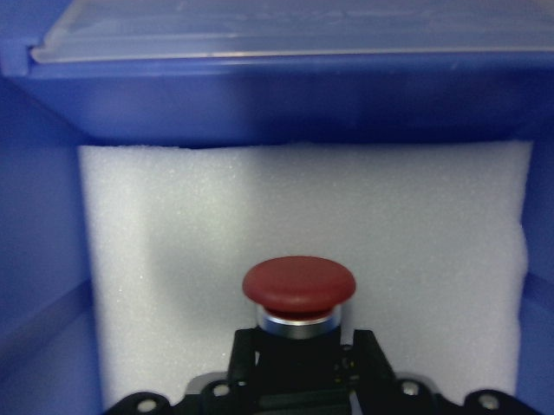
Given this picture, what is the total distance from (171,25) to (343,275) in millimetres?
94

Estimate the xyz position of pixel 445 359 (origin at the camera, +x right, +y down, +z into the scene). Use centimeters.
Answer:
(6.9, 6.3, 16.5)

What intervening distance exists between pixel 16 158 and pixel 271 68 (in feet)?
0.262

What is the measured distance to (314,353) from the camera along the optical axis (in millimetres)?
130

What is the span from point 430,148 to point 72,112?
12.8 centimetres

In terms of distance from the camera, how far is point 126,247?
0.157 meters

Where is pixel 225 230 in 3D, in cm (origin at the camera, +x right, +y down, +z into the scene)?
(-2.0, 0.9, 15.7)

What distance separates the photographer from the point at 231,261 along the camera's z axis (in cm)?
15.9

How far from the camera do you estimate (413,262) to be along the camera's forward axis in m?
0.158

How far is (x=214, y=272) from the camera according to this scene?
0.524ft

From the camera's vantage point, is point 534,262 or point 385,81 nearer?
point 385,81

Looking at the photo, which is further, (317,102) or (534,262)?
(534,262)

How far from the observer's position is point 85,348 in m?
0.156

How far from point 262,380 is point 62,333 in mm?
73

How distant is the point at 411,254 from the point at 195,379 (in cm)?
9.2

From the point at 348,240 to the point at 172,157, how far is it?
0.246 ft

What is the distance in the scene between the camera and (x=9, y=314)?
11.7 cm

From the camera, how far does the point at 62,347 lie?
14.3 centimetres

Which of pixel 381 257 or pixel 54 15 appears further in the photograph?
pixel 381 257

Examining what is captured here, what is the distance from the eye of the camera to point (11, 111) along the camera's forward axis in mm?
117

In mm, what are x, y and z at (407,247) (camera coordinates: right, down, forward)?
(51, 16, 157)
